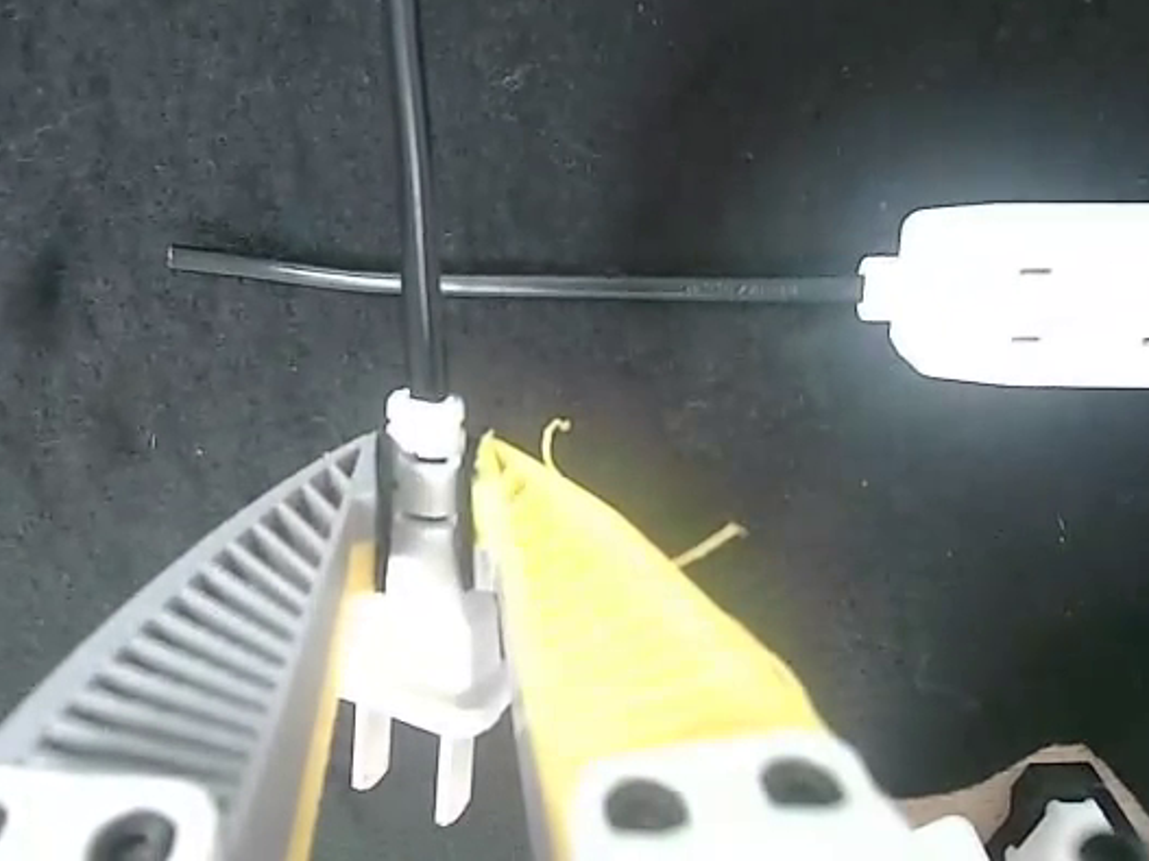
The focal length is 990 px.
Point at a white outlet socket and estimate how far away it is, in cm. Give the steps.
Location: (1047, 297)
Opposite edges: (1038, 203), (1038, 386)
Size in pixels = 386 - 203 = 183 px
True size ≈ 3.4 cm
Distance = focal length * true size / size in pixels = 990 * 3.4 / 183 = 18.4 cm
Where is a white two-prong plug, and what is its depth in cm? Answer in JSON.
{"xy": [419, 648], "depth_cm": 12.9}
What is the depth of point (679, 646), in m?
0.095
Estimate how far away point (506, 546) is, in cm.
11.4
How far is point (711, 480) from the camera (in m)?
0.204
